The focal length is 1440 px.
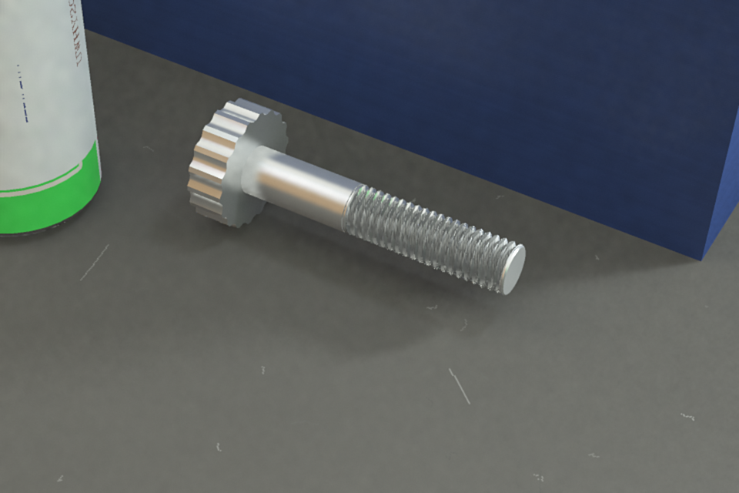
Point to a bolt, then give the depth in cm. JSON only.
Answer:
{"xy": [263, 172], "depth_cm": 43.4}

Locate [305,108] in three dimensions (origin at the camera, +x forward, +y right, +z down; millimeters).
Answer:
(498, -22, -48)

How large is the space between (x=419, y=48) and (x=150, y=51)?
117 mm

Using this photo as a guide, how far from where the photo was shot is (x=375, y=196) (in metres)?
0.424

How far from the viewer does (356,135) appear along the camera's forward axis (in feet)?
1.608

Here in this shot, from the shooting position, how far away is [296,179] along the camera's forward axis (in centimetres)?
43.0

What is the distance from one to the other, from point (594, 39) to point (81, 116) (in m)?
0.154

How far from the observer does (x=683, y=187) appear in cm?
43.4

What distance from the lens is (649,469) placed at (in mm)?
383

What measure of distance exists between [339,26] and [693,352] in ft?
0.506

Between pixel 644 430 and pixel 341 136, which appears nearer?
pixel 644 430

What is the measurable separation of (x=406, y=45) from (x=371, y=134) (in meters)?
0.042

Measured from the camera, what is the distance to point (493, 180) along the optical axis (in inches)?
18.58

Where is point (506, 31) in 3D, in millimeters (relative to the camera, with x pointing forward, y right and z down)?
(434, 42, -65)

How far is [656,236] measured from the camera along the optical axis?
1.475ft

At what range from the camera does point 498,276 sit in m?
0.407

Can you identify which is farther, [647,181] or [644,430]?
[647,181]

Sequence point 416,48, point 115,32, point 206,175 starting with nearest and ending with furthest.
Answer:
1. point 206,175
2. point 416,48
3. point 115,32
